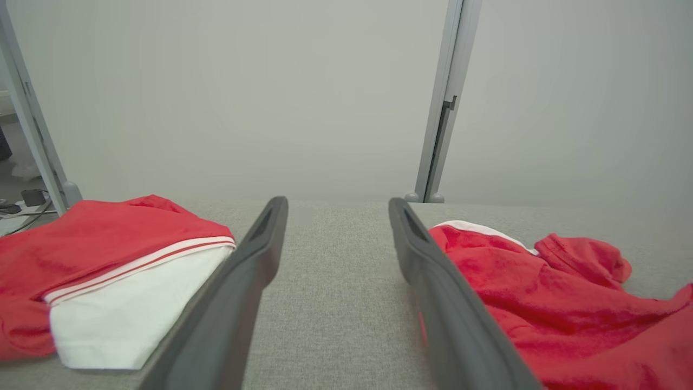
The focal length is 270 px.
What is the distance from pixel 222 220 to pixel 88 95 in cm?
58.4

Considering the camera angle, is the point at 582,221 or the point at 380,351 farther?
the point at 582,221

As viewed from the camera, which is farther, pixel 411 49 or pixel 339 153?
pixel 339 153

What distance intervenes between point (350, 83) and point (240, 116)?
277 mm

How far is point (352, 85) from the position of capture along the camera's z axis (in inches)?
24.39

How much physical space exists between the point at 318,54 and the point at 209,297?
619 mm

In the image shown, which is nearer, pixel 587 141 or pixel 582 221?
pixel 582 221

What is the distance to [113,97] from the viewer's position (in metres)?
0.62

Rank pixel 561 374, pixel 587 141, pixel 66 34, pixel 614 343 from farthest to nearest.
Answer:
pixel 587 141 > pixel 66 34 > pixel 614 343 > pixel 561 374

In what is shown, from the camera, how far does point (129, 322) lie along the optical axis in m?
0.19

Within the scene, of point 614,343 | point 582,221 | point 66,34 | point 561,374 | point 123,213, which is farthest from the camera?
point 66,34

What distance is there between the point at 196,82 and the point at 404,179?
566mm

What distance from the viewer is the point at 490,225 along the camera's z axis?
37.7cm

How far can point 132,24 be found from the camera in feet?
1.82

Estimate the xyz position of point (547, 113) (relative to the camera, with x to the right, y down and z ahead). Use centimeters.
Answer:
(49.5, -18.0, 65.2)

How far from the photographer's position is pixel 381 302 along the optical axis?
0.24m

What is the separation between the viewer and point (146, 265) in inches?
9.40

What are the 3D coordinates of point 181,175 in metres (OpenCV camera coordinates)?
(-0.449, -0.029, 0.710)

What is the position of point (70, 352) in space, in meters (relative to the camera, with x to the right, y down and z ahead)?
(-0.193, 0.117, 0.171)

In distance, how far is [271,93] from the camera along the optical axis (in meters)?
0.62

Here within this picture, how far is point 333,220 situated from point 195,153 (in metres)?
0.50

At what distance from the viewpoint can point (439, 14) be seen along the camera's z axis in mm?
562

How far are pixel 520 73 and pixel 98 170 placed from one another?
3.640 feet
